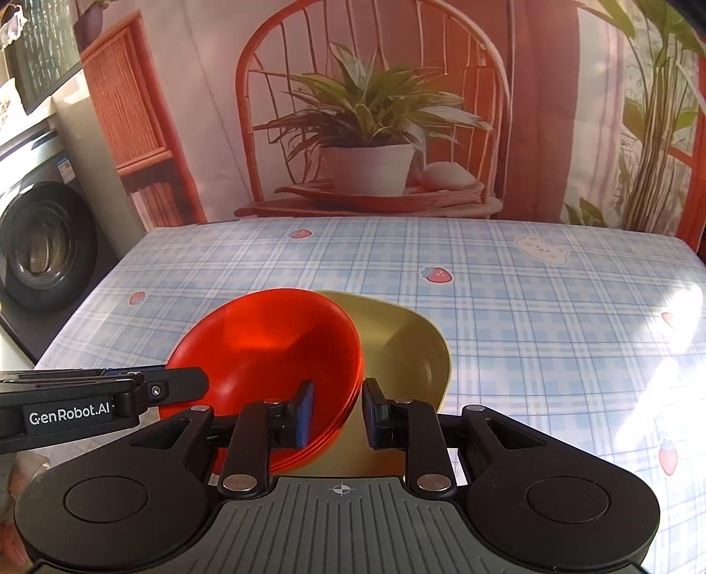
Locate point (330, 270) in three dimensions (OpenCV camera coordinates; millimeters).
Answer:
(-7, -39, 344)

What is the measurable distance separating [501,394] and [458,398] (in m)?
0.033

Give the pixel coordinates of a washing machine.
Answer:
[35,247]

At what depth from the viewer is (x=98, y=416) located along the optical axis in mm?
92

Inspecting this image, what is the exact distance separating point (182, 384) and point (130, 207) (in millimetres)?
667

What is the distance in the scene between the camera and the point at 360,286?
319 mm

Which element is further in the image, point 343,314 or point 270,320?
point 270,320

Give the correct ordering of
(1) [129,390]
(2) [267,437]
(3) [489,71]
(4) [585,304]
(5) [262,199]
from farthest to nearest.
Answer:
(5) [262,199] > (3) [489,71] > (4) [585,304] > (1) [129,390] > (2) [267,437]

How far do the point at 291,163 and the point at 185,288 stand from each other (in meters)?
0.272

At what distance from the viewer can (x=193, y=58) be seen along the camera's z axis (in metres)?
0.374

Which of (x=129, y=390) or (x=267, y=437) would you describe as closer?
(x=267, y=437)

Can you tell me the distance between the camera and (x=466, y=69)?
0.337 meters

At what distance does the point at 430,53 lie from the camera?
13.08 inches

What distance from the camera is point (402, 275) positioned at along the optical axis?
1.055 feet

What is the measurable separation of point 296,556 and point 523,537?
0.037 meters

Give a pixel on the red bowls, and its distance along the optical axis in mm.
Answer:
(269,349), 194 mm

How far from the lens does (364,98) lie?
1.315 feet

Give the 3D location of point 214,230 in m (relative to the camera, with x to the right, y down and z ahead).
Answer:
(-0.186, -0.117, 0.466)

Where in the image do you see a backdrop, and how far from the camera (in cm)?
(375, 133), 43.4 cm

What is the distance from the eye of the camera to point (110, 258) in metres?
1.205

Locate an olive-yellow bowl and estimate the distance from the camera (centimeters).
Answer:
[402,345], 22.2 centimeters
